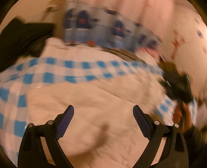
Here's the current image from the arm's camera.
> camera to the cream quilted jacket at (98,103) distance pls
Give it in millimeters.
284 millimeters
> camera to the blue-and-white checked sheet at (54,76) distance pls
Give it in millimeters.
318 millimeters
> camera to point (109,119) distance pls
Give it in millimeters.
237 millimeters
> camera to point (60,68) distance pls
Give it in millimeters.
364 millimeters
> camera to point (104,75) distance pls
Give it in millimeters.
465 millimeters
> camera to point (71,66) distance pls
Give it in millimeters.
421 millimeters
